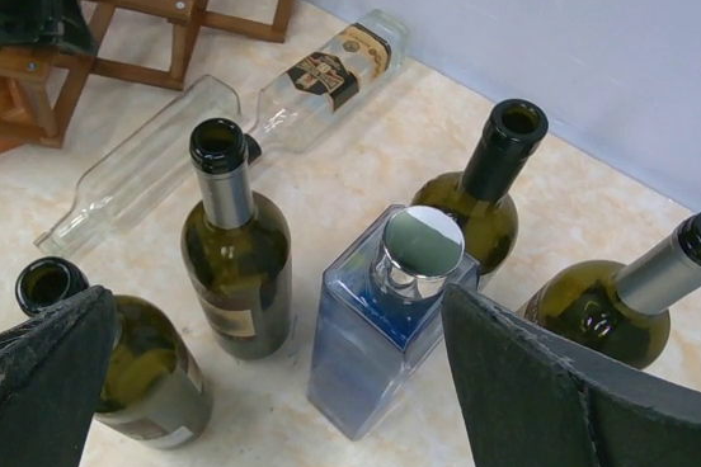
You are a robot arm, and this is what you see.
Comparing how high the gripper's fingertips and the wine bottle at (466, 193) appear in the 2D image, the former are lower.
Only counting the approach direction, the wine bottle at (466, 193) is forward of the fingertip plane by 145 millimetres.
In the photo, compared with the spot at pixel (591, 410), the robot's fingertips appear higher.
